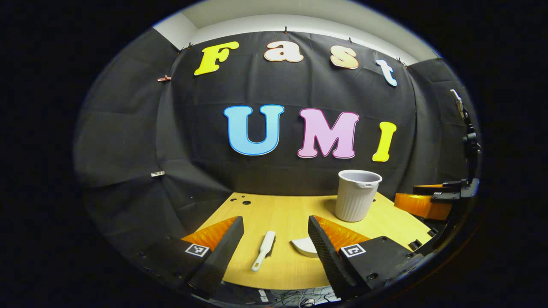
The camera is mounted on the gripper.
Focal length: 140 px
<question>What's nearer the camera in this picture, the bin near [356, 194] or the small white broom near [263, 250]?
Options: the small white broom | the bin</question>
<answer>the small white broom</answer>
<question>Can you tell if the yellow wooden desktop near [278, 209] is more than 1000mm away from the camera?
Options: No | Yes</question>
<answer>No</answer>
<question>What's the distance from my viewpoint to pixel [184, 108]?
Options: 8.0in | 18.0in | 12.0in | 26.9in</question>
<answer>26.9in</answer>
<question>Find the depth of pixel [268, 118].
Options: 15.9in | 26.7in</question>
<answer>26.7in</answer>
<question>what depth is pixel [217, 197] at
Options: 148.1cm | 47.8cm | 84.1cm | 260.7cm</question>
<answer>84.1cm</answer>
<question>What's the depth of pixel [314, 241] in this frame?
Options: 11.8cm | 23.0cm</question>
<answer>11.8cm</answer>
